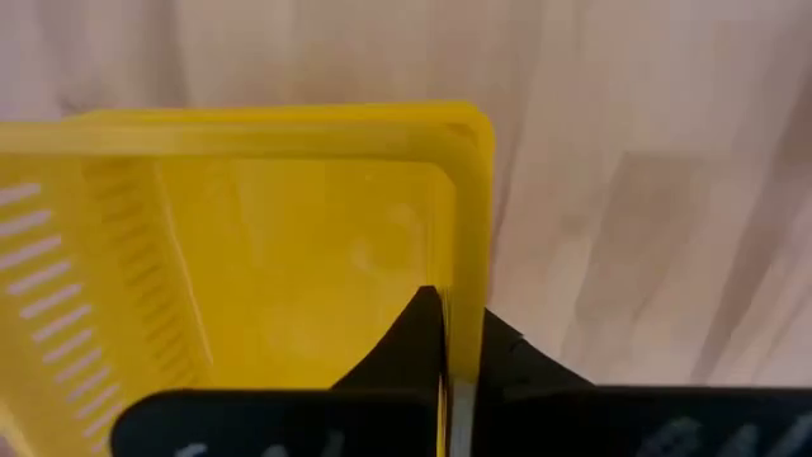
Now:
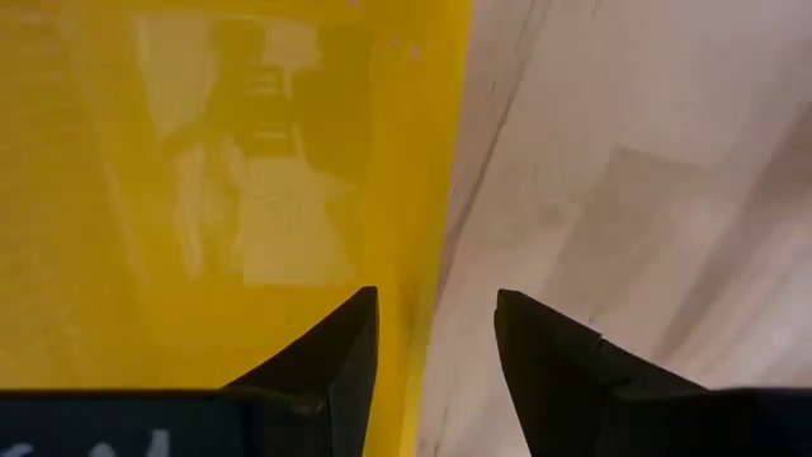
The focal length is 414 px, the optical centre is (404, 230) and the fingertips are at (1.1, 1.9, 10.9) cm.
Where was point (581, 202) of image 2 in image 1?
[601, 207]
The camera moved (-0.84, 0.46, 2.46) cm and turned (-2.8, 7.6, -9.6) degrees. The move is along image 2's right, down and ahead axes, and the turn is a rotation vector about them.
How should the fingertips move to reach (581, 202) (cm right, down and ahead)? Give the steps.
In image 1: (601, 207)
Lens distortion: small
Without the rotation = (601, 207) rotated by (2.8, -7.6, 9.6) degrees = (540, 216)
Shift in x = 540 - 581 = -41 px
Pixels from centre = 540 - 404 = 136 px
Depth = (focal length · move right - pixels from centre · move ahead) / shift = (414 · (-0.84) - 136 · 2.46) / (-41) = (-347.76 - 334.56) / (-41) = -682.32 / (-41) = 16.6 cm
Right of the camera = (x - centre x) · depth / focal length = (581 - 404) · 16.6 / 414 = 7.1 cm
Down from the camera = (y - centre y) · depth / focal length = (202 - 230) · 16.6 / 414 = -1.1 cm
From the fingertips = (right, down, depth) - fingertips = (7.1, -1.1, 16.6) - (1.1, 1.9, 10.9) = (6.0, -3.0, 5.7) cm
Is that point where the fingertips would close? no
